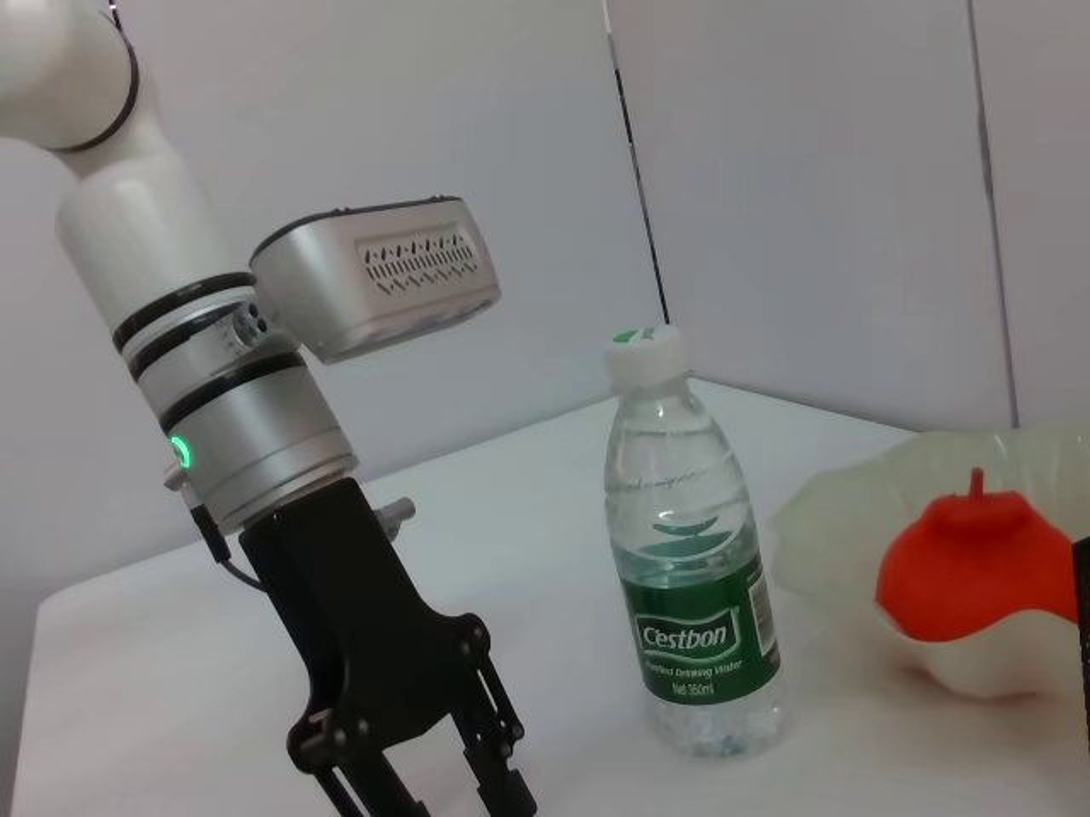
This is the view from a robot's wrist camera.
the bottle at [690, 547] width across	5.9 centimetres
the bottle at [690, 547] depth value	40.8 centimetres
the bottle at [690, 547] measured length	17.8 centimetres
